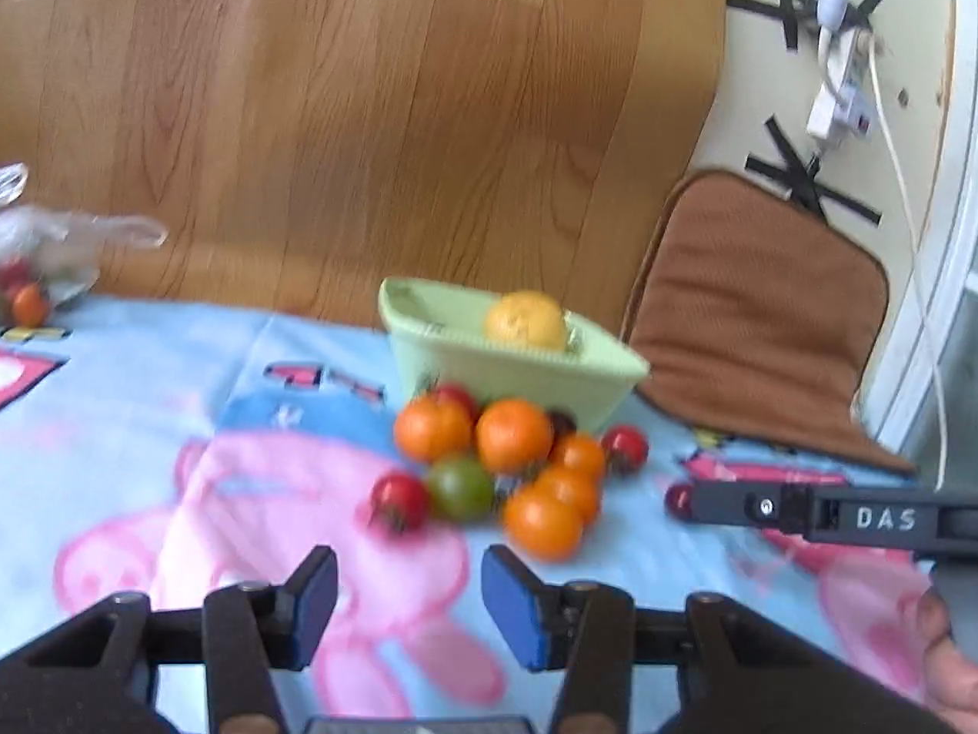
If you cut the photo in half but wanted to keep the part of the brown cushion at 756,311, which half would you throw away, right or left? left
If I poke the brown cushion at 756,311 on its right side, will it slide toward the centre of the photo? yes
